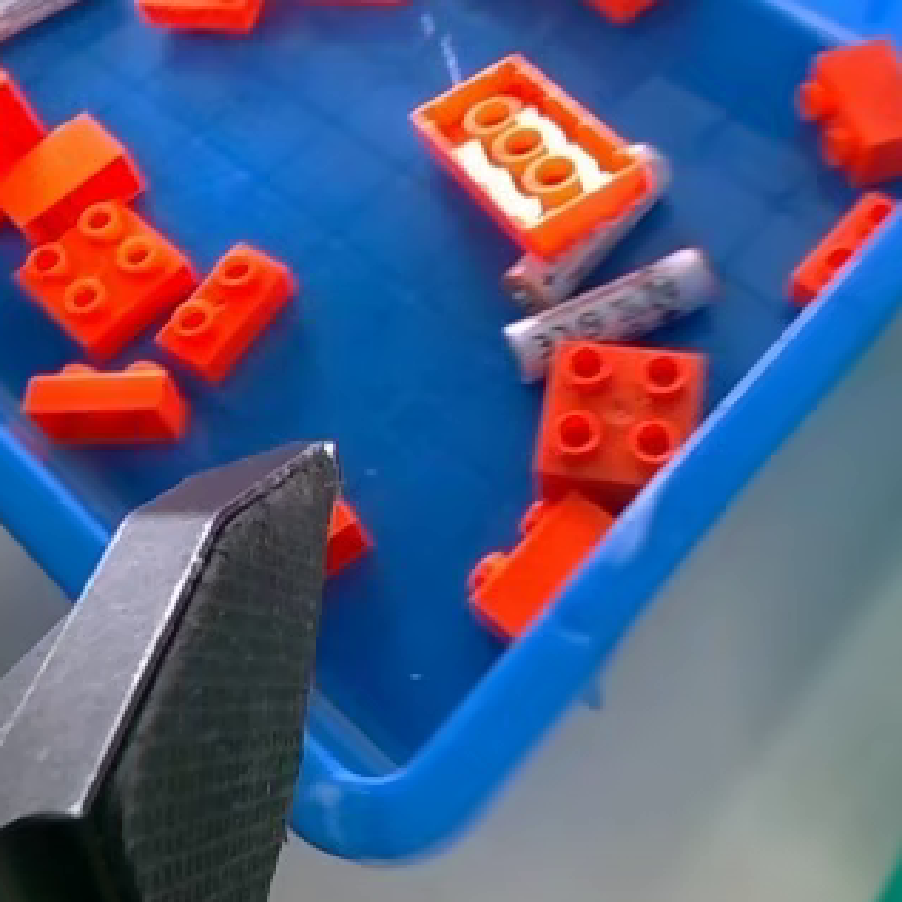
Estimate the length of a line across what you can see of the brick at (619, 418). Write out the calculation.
Physical span ≈ 3.3 cm
Opposite edges: (610, 507), (627, 349)
Apparent span = √((627 - 610)² + (507 - 349)²) = 159 px
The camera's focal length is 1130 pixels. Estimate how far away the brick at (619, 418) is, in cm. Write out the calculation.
Distance = focal length · physical span / apparent span = 1130 · 3.3 / 159 = 23.5 cm
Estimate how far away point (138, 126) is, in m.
0.283
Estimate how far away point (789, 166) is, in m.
0.263
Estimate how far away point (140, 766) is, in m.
0.060
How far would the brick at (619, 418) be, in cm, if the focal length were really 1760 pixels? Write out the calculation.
Distance = focal length · physical span / apparent span = 1760 · 3.3 / 159 = 36.5 cm
